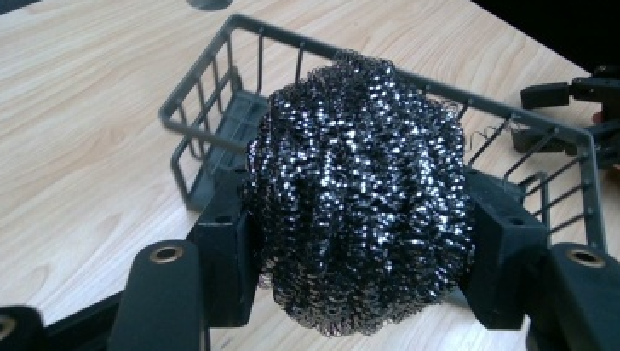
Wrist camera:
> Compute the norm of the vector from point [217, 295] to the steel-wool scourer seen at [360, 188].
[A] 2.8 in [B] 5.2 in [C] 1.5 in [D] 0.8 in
C
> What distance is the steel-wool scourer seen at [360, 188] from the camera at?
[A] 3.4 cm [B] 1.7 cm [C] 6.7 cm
C
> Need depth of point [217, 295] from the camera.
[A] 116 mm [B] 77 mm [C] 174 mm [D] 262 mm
B
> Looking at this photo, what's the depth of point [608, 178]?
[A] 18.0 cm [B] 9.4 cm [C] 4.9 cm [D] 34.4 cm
D
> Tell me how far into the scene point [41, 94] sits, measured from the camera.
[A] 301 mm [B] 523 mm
A
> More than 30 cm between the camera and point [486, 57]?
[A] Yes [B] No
A
